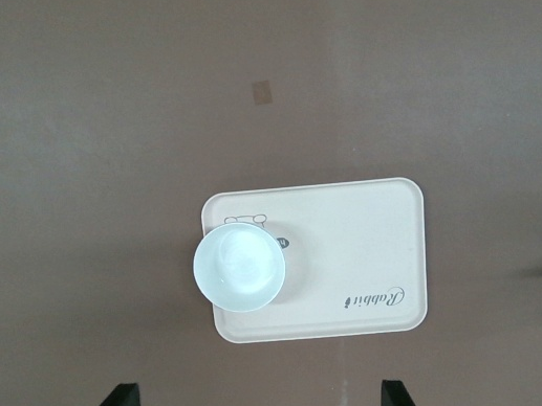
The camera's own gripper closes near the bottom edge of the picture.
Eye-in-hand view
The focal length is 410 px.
Q1. so is the cup left of the tool tip or what
A1. Yes

Q2. find the forward offset of the cup from the fingertips along the gripper's pointing direction
Use metres. Round it. Tell me briefly.
A2. Estimated 0.40 metres.

